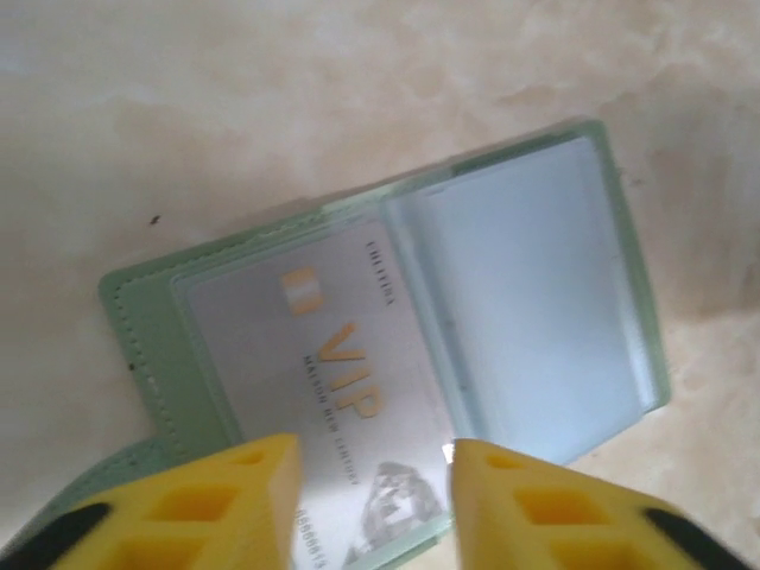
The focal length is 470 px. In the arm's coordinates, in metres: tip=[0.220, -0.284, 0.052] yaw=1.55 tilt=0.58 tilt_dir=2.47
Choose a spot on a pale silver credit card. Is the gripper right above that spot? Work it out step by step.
Pale silver credit card: at (310, 329)
Spot straight below the gripper: (330, 417)
Gap right in the image ≈ -0.005 m
Gap up in the image ≈ 0.024 m
Image right, in the arm's axes = (cos(yaw), sin(yaw)) = (cos(1.55), sin(1.55)) = (0.021, 1.000)
Image up, in the arm's axes = (-sin(yaw), cos(yaw)) = (-1.000, 0.021)
Move = gap right · image right + gap up · image up = -0.005 · (0.021, 1.000) + 0.024 · (-1.000, 0.021) = (-0.024, -0.004) m
New position = tip + move = (0.220, -0.284) + (-0.024, -0.004) = (0.196, -0.288) m
Length of the move = √((-0.024)² + (-0.004)²) = 0.024 m
Lined up (within 0.02 m)? 0.024 ≥ 0.02, so no
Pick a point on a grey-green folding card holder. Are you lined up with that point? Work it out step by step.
Grey-green folding card holder: at (466, 297)
Spot straight below the gripper: (330, 417)
Gap right in the image ≈ 0.039 m
Gap up in the image ≈ 0.032 m
Image right, in the arm's axes = (cos(yaw), sin(yaw)) = (cos(1.55), sin(1.55)) = (0.021, 1.000)
Image up, in the arm's axes = (-sin(yaw), cos(yaw)) = (-1.000, 0.021)
Move = gap right · image right + gap up · image up = 0.039 · (0.021, 1.000) + 0.032 · (-1.000, 0.021) = (-0.031, 0.040) m
New position = tip + move = (0.220, -0.284) + (-0.031, 0.040) = (0.189, -0.244) m
Length of the move = √((-0.031)² + 0.040²) = 0.051 m
Lined up (within 0.02 m)? 0.051 ≥ 0.02, so no
